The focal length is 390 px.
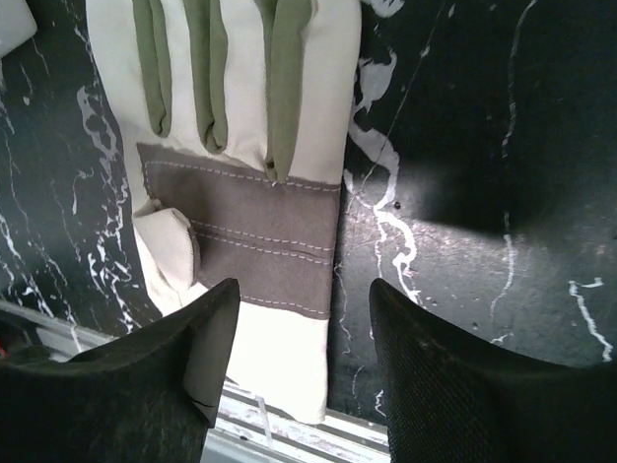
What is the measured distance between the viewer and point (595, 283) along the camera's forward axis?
15.1 centimetres

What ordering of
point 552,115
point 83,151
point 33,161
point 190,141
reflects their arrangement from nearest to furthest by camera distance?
point 552,115
point 190,141
point 83,151
point 33,161

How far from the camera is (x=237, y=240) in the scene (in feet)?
0.678

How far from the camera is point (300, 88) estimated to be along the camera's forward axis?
157 mm

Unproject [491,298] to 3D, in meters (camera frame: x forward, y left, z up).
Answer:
(0.172, -0.082, -0.030)

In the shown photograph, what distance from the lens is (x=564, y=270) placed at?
0.504ft

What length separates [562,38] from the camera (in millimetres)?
125

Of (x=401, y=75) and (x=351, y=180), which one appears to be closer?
(x=401, y=75)

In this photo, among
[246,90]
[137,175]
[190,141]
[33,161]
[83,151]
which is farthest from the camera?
[33,161]

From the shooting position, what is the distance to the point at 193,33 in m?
0.164

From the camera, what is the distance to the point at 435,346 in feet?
0.265

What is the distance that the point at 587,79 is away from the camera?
126mm

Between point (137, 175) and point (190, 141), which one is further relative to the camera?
point (137, 175)

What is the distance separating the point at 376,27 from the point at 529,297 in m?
0.128

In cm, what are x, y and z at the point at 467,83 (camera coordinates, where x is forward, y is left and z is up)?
(14.2, -5.9, 5.5)

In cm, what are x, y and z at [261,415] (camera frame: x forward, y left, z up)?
(28.7, 3.5, -13.8)

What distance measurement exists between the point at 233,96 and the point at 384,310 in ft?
0.382

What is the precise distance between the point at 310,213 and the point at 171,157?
3.18 inches

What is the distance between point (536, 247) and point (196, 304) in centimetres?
13.3

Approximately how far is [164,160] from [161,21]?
6.6 centimetres

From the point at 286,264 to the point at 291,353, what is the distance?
2.40 inches

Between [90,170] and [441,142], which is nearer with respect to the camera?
[441,142]

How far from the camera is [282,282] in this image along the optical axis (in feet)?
0.678
